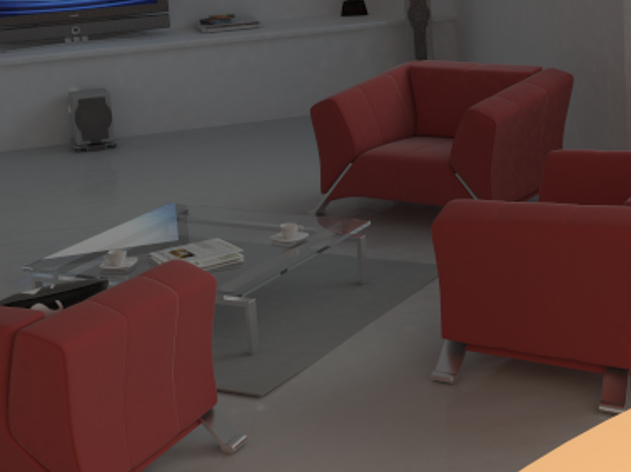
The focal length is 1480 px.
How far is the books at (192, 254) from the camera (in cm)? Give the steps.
Edges: (155, 264), (240, 248)
True size ≈ 38.2 cm
Size in the image = √((240 - 155)² + (264 - 248)²) = 86 px
Distance from the camera = focal length · true size / size in the image = 1480 · 38.2 / 86 = 657.4 cm
